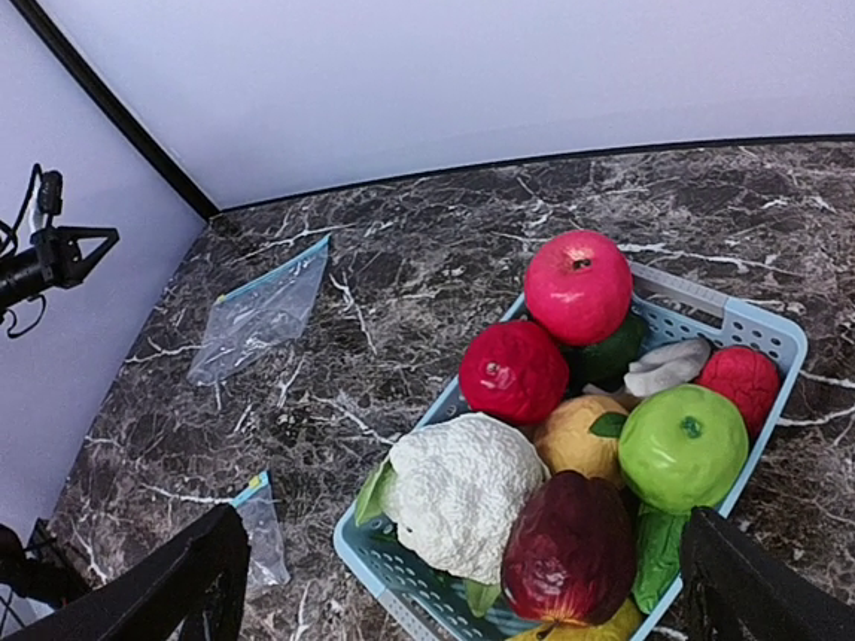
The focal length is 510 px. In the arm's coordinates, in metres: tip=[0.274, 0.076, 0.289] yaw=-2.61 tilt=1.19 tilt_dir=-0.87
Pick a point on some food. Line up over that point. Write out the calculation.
Food: at (577, 283)
Where the gripper would land: (602, 598)
Offset right in the picture ≈ 0.012 m (as if seen from straight overhead; perspective puts the point's pixel left of the landing spot)
Offset up in the picture ≈ 0.189 m
Picture right, in the arm's axes = (cos(yaw), sin(yaw)) = (cos(-2.61), sin(-2.61)) = (-0.862, -0.507)
Picture up, in the arm's axes = (-sin(yaw), cos(yaw)) = (0.507, -0.862)
Move = offset right * picture right + offset up * picture up = 0.012 * (-0.862, -0.507) + 0.189 * (0.507, -0.862) = (0.085, -0.169) m
Target = tip + move = (0.274, 0.076) + (0.085, -0.169) = (0.359, -0.093) m
Distance to move = sqrt(0.085^2 + (-0.169)^2) = 0.189 m
Lined up before the move (within 0.02 m)? 0.189 >= 0.02, so no
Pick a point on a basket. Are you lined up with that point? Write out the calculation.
Basket: at (425, 600)
Where the gripper would land: (602, 598)
Offset right in the picture ≈ -0.132 m
Offset up in the picture ≈ 0.014 m
Picture right, in the arm's axes = (cos(yaw), sin(yaw)) = (cos(-2.61), sin(-2.61)) = (-0.862, -0.507)
Picture up, in the arm's axes = (-sin(yaw), cos(yaw)) = (0.507, -0.862)
Move = offset right * picture right + offset up * picture up = -0.132 * (-0.862, -0.507) + 0.014 * (0.507, -0.862) = (0.121, 0.055) m
Target = tip + move = (0.274, 0.076) + (0.121, 0.055) = (0.395, 0.131) m
Distance to move = sqrt(0.121^2 + 0.055^2) = 0.133 m
Lined up (within 0.02 m)? 0.133 >= 0.02, so no
